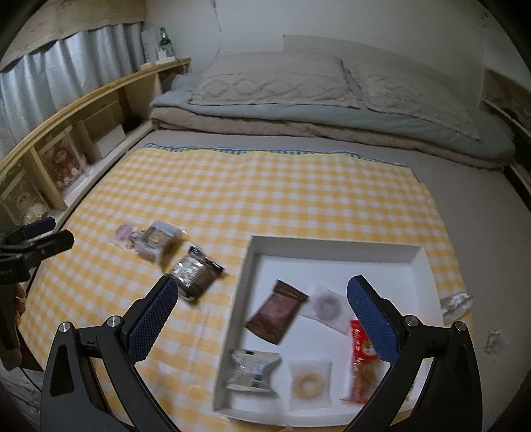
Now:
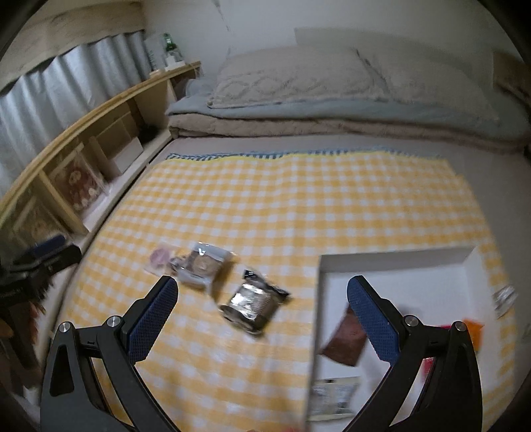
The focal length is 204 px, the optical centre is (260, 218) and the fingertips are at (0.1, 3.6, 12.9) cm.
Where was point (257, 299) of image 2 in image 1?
[194, 269]
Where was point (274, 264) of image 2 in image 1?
[217, 244]
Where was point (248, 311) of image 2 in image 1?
[185, 279]
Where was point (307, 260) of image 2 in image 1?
[246, 243]
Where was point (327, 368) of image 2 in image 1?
[249, 340]
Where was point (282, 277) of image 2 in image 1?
[222, 256]
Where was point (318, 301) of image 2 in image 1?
[247, 278]
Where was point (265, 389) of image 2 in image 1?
[194, 354]
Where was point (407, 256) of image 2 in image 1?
[346, 248]
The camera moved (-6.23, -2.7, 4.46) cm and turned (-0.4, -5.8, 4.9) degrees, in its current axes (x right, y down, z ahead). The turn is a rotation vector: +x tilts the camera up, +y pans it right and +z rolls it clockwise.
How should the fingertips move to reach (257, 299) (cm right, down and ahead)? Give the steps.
Same point in image 1: (194, 269)
Lens distortion: too large to triangulate
Estimated depth: about 27.6 cm
Right of the camera: about -0.4 cm
Down from the camera: about 11.6 cm
Offset = (right, down, depth) - fingertips = (-0.4, 11.6, 27.6) - (0.1, 3.6, 12.9) = (-0.5, 8.0, 14.7) cm
If I closed now, would that point be between the fingertips? no
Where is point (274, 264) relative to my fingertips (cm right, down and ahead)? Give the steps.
Same point in image 1: (217, 244)
Lens distortion: small
Corrected for the turn = (217, 244) rotated by (0.4, 5.8, -4.9) degrees = (240, 245)
Shift in x = 240 - 274 = -34 px
Pixels from centre = 240 - 260 = -20 px
Depth = (focal length * move right - pixels from centre * move ahead) / shift = (204 * (-6.23) - (-20) * 4.46) / (-34) = (-1270.92 - (-89.2)) / (-34) = -1181.72 / (-34) = 34.8 cm
Right of the camera: about 2.4 cm
Down from the camera: about 8.1 cm
Offset = (right, down, depth) - fingertips = (2.4, 8.1, 34.8) - (0.1, 3.6, 12.9) = (2.3, 4.5, 21.9) cm
If I closed now, would that point be between the fingertips? no
